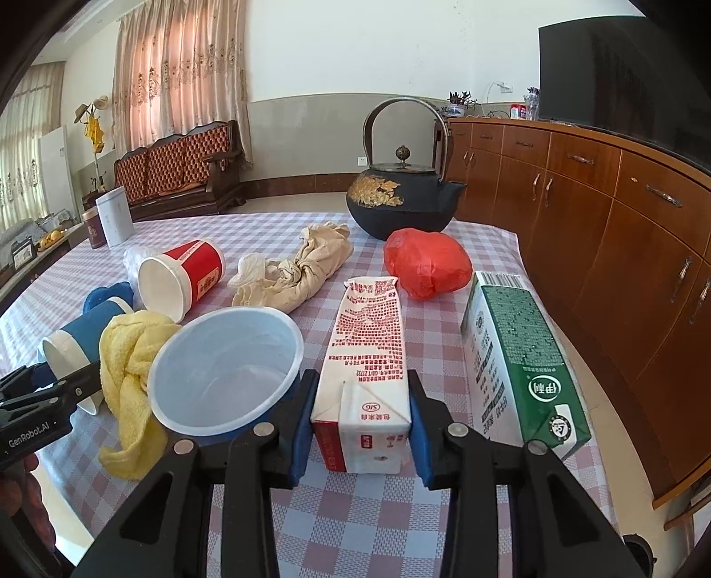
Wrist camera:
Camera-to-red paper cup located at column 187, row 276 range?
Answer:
The picture puts the red paper cup located at column 187, row 276 at a depth of 200 millimeters.
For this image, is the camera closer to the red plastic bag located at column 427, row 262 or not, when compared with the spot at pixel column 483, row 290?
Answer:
No
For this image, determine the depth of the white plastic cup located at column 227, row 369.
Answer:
The white plastic cup located at column 227, row 369 lies at roughly 158 millimeters from the camera.
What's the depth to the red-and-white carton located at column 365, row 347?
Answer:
The scene depth at the red-and-white carton located at column 365, row 347 is 123 millimeters.
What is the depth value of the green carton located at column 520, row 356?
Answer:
The estimated depth of the green carton located at column 520, row 356 from the camera is 110 millimeters.
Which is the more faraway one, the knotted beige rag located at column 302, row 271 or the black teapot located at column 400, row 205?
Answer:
Comparing the black teapot located at column 400, row 205 and the knotted beige rag located at column 302, row 271, the more distant object is the black teapot.
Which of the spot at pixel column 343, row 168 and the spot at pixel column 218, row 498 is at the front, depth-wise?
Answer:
Looking at the spot at pixel column 343, row 168 and the spot at pixel column 218, row 498, what sits nearer the lens is the spot at pixel column 218, row 498.
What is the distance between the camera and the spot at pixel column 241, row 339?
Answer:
The spot at pixel column 241, row 339 sits 155 millimeters from the camera.
